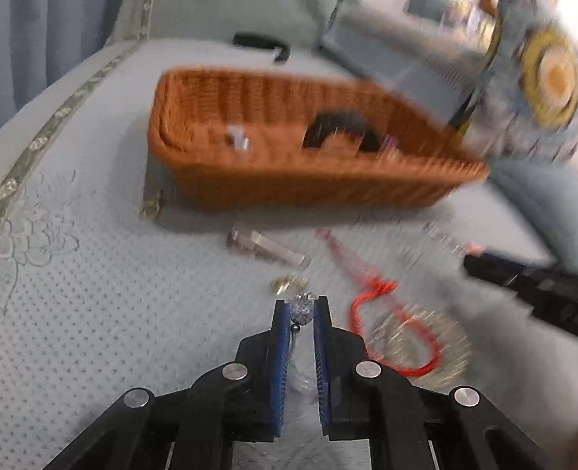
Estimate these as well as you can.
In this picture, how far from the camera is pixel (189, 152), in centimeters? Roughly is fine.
around 17 cm
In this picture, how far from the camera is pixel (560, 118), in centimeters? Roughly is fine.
around 37 cm
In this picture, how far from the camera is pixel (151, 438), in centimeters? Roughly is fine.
around 6 cm
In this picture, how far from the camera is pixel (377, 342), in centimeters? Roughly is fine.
around 17 cm
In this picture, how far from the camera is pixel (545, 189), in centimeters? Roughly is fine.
around 36 cm
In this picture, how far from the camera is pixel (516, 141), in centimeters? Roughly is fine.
around 41 cm
